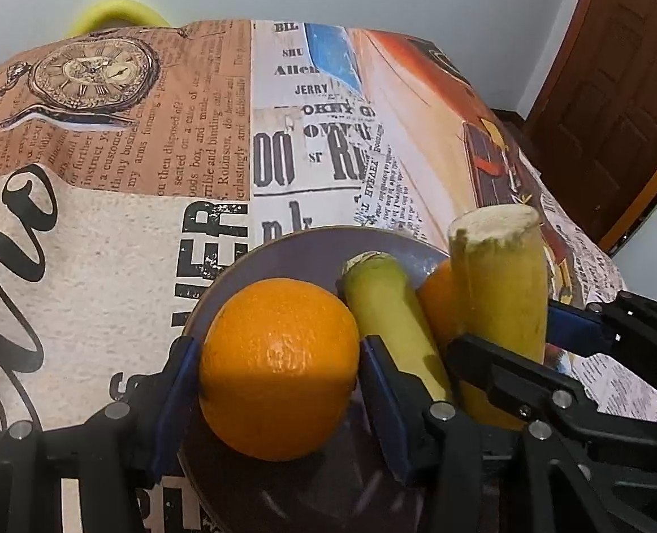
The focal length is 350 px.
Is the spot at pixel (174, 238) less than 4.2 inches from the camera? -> nope
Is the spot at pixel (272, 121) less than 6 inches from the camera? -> nope
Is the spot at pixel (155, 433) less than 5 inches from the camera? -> yep
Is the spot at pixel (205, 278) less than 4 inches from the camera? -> nope
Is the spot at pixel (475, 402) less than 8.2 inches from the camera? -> yep
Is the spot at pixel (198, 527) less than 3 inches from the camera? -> nope
